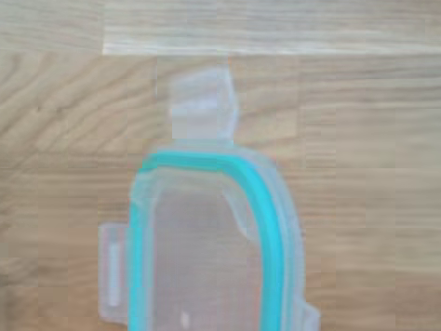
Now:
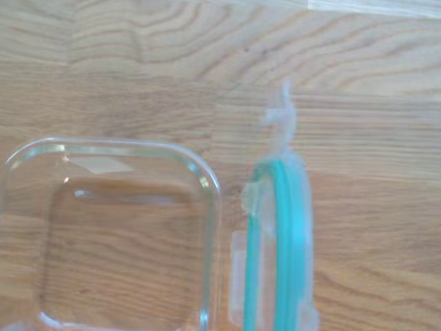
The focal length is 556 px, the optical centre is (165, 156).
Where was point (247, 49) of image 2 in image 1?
[40, 108]
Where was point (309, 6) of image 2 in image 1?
[104, 50]
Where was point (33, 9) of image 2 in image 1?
out of view
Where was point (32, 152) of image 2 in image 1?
out of view
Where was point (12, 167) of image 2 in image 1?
out of view
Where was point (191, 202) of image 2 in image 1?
out of view
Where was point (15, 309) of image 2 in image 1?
out of view
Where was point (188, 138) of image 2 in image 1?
out of view
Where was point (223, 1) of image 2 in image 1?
[11, 51]
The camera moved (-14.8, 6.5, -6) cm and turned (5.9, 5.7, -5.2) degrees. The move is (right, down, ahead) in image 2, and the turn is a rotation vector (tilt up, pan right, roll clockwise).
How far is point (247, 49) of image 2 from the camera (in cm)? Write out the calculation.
Same point in image 1: (40, 108)
Lens distortion: small
Without the rotation = (40, 108) rotated by (-5.9, -5.7, 5.2) degrees = (-16, 151)
Parallax in x = -16 − 247 = -263 px
Pixels from centre = -16 − 165 = -181 px
Depth = (focal length × move right − pixels from centre × move ahead) ÷ parallax = (556 × (-14.8) − (-181) × (-6)) ÷ (-263) = (-8228.8 − 1086) ÷ (-263) = -9314.8 ÷ (-263) = 35.4 cm
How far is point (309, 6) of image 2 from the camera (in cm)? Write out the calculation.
Same point in image 1: (104, 50)
Lens distortion: small
Without the rotation = (104, 50) rotated by (-5.9, -5.7, 5.2) degrees = (56, 100)
Parallax in x = 56 − 309 = -253 px
Pixels from centre = 56 − 165 = -109 px
Depth = (focal length × move right − pixels from centre × move ahead) ÷ parallax = (556 × (-14.8) − (-109) × (-6)) ÷ (-253) = (-8228.8 − 654) ÷ (-253) = -8882.8 ÷ (-253) = 35.1 cm
